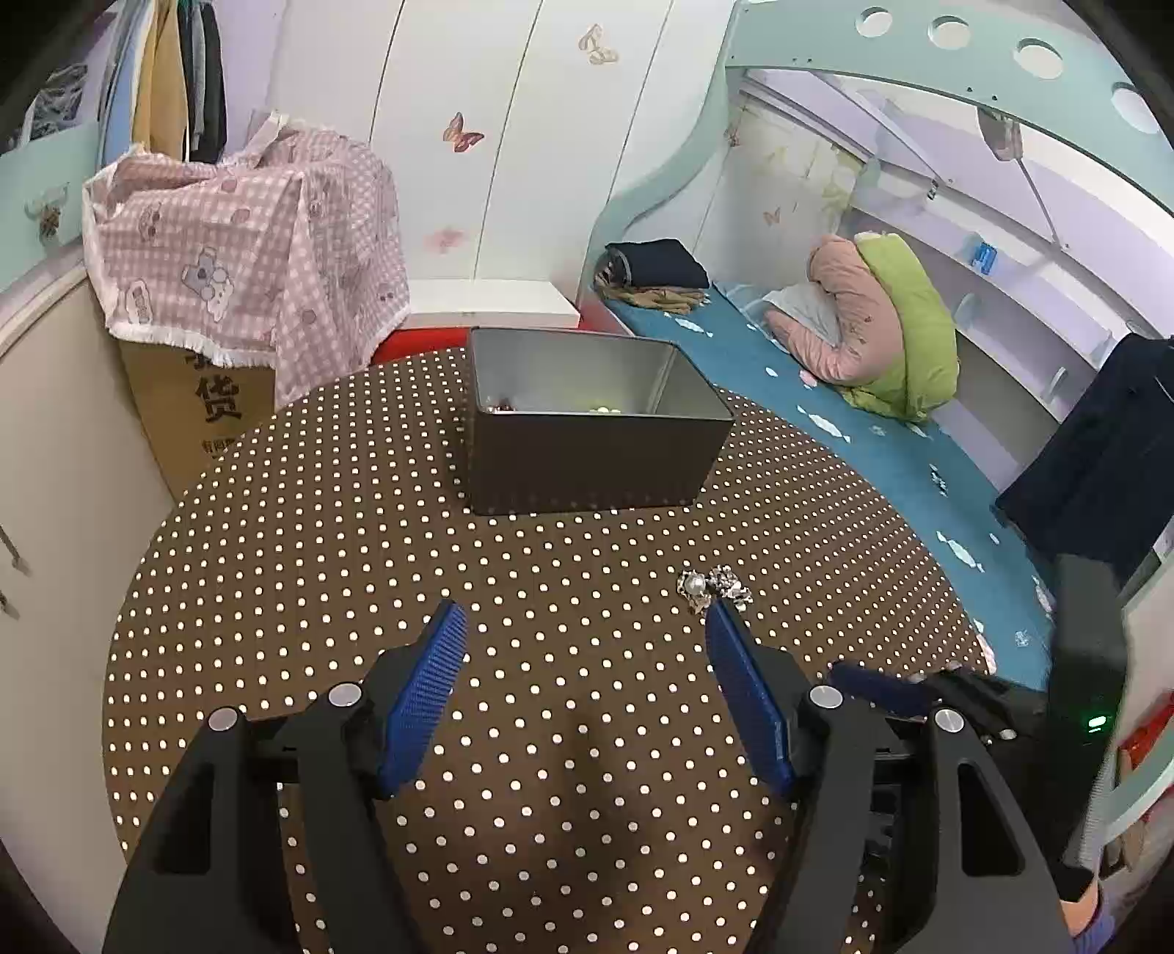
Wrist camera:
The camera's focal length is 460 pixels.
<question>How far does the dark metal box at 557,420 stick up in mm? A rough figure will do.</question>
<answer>Around 69 mm.</answer>
